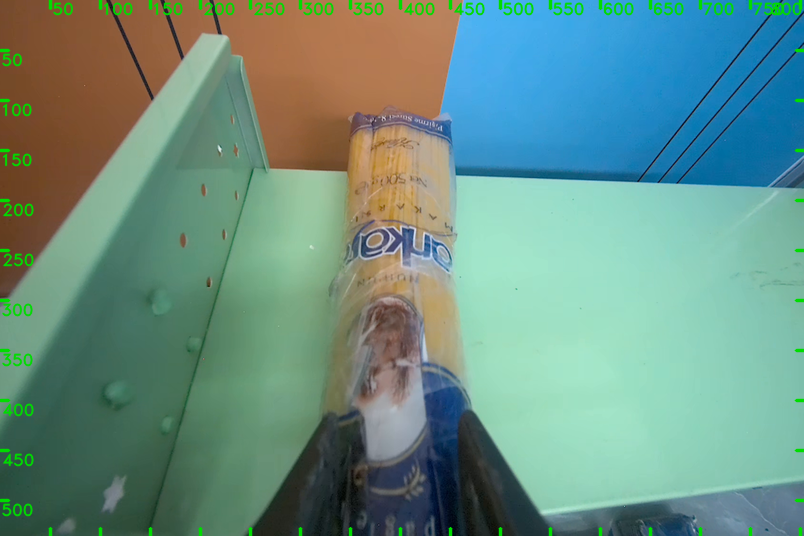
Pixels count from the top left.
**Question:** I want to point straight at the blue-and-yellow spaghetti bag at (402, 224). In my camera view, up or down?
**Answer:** up

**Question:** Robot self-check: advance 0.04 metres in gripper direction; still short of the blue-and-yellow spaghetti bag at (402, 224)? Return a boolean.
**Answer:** true

